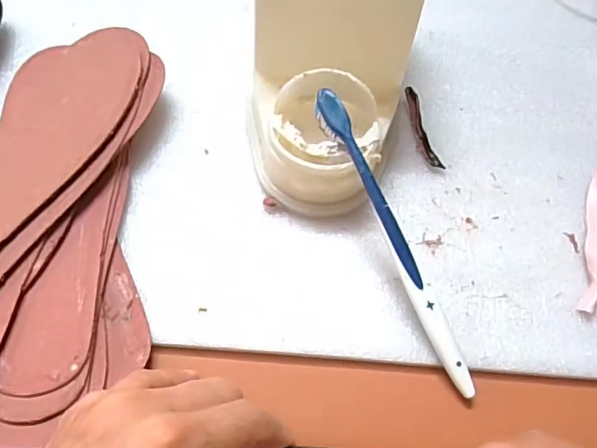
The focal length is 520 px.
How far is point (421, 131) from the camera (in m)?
0.365
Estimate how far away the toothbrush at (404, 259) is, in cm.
29.3
